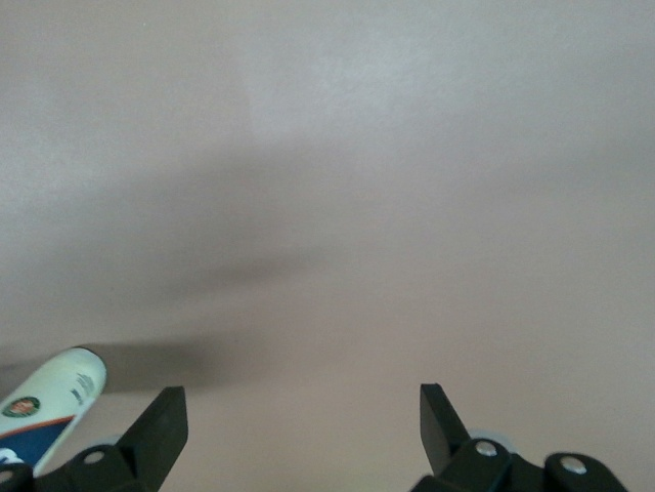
> I want to touch the can at (45, 405). How should I move, in my own frame? No need to be exact.
left 11 in, then down 5 in, then forward 9 in
